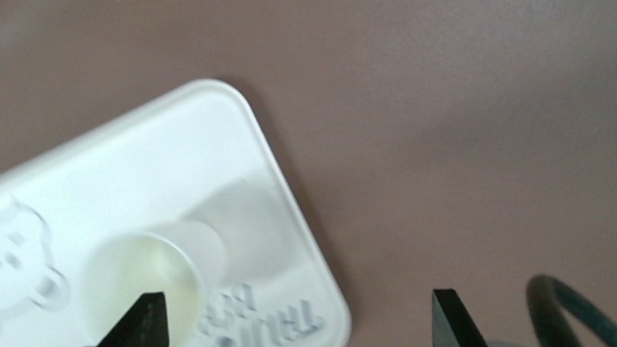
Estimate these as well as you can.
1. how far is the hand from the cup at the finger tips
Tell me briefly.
Around 7.1 inches, I'd say.
